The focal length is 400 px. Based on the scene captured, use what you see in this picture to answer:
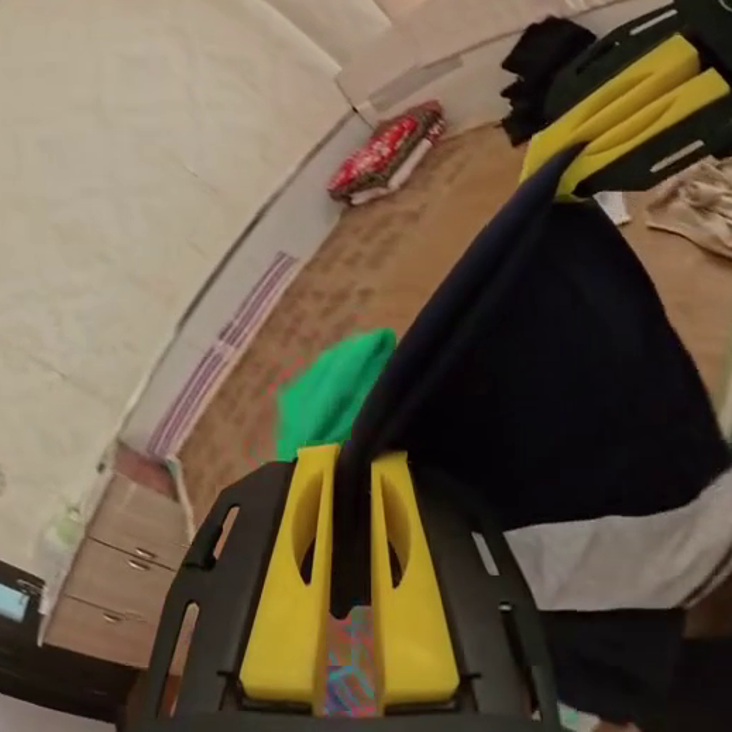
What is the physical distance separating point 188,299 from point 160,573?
135.6 cm

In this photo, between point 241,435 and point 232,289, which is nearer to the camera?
point 241,435

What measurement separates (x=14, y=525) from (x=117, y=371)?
105.8 centimetres

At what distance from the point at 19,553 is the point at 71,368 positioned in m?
1.12

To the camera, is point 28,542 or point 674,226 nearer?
point 674,226

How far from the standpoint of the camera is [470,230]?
113.2cm

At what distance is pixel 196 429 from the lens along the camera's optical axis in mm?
1868

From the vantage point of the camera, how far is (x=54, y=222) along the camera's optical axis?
1.49m

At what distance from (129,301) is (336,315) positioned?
3.601 ft

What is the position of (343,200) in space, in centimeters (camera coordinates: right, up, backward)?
(-11.8, 89.8, -209.1)

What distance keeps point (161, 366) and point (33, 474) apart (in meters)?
0.91

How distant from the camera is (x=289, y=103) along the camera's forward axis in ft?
6.43

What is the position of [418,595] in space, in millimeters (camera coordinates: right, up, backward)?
(11, -45, -69)

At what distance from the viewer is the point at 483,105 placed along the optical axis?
1573mm

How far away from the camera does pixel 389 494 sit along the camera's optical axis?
3.85 inches

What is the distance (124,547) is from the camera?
149.1 centimetres

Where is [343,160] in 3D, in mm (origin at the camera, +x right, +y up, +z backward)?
(-121, 1162, -2112)

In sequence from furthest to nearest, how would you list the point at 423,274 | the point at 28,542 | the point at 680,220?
the point at 28,542 > the point at 423,274 > the point at 680,220

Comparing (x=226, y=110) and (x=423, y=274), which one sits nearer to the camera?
(x=423, y=274)

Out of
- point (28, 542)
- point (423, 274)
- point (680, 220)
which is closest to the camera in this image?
point (680, 220)

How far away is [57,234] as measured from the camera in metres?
1.51

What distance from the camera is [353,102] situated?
2.08 meters

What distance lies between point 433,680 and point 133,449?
2.18 meters
